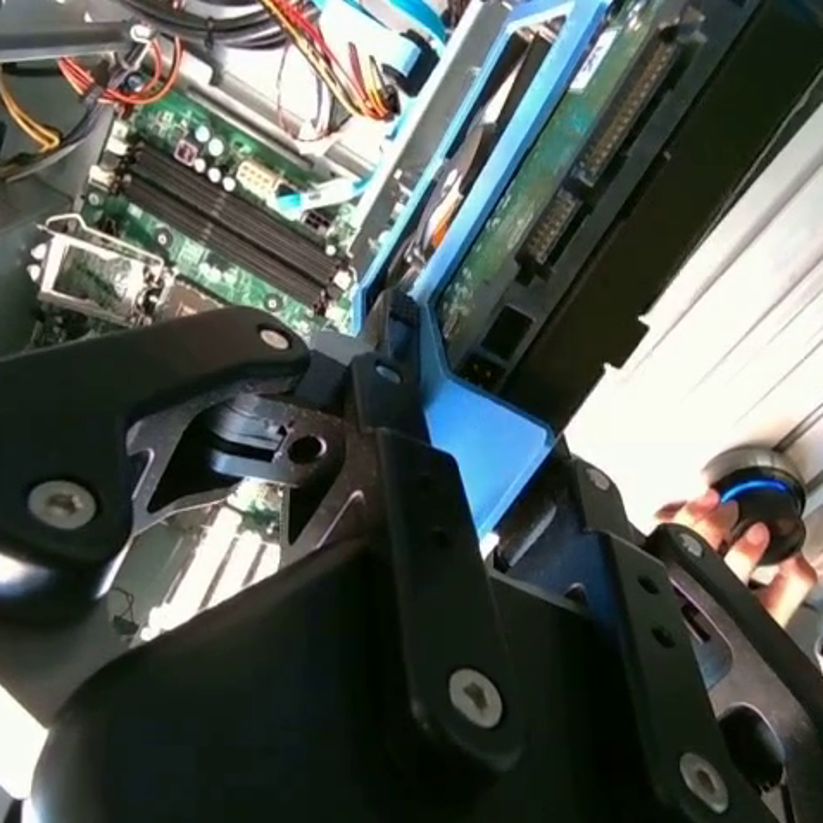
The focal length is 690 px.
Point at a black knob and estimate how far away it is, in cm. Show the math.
Location: (753, 478)
Opposite edges: (741, 448), (784, 559)
Apparent size = √((784 - 741)² + (559 - 448)²) = 119 px
Actual size ≈ 7.5 cm
Depth = focal length × actual size / apparent size = 690 × 7.5 / 119 = 43.5 cm
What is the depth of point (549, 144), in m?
0.13
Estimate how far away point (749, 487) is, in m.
0.44
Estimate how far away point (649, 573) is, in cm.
9.8
